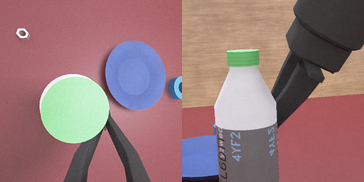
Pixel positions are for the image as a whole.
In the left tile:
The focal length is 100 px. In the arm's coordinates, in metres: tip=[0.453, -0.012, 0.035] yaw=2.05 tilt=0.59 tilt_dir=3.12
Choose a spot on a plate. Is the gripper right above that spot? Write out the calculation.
Plate: at (135, 75)
Spot straight below the gripper: (93, 109)
Error right in the picture ≈ 0.104 m
Error up in the picture ≈ 0.079 m
Picture right, in the arm's axes = (cos(yaw), sin(yaw)) = (cos(2.05), sin(2.05)) = (-0.461, 0.887)
Picture up, in the arm's axes = (-sin(yaw), cos(yaw)) = (-0.887, -0.461)
Move = error right × picture right + error up × picture up = 0.104 × (-0.461, 0.887) + 0.079 × (-0.887, -0.461) = (-0.118, 0.056) m
New position = tip + move = (0.453, -0.012) + (-0.118, 0.056) = (0.335, 0.044) m
Length of the move = √((-0.118)² + 0.056²) = 0.131 m
Lined up (within 0.02 m)? 0.131 ≥ 0.02, so no
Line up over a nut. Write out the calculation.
Nut: at (22, 31)
Spot straight below the gripper: (93, 109)
Error right in the picture ≈ -0.128 m
Error up in the picture ≈ 0.146 m
Picture right, in the arm's axes = (cos(yaw), sin(yaw)) = (cos(2.05), sin(2.05)) = (-0.461, 0.887)
Picture up, in the arm's axes = (-sin(yaw), cos(yaw)) = (-0.887, -0.461)
Move = error right × picture right + error up × picture up = -0.128 × (-0.461, 0.887) + 0.146 × (-0.887, -0.461) = (-0.070, -0.181) m
New position = tip + move = (0.453, -0.012) + (-0.070, -0.181) = (0.383, -0.193) m
Length of the move = √((-0.070)² + (-0.181)²) = 0.194 m
Already lined up (within 0.02 m)? 0.194 ≥ 0.02, so no
